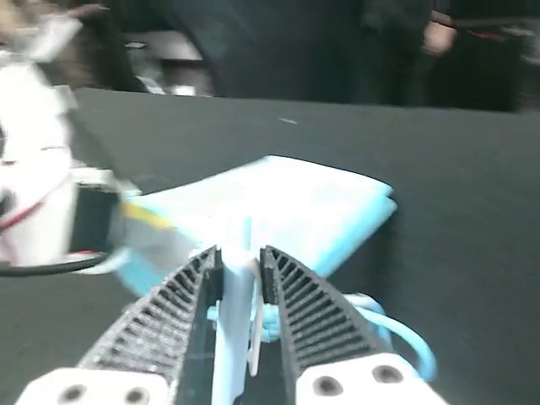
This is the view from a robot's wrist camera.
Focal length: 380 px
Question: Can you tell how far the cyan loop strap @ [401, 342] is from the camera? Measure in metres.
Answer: I'd estimate 0.237 meters.

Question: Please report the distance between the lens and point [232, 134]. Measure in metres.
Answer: Maybe 0.474 meters.

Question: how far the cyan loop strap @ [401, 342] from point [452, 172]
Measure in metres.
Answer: Roughly 0.178 meters.

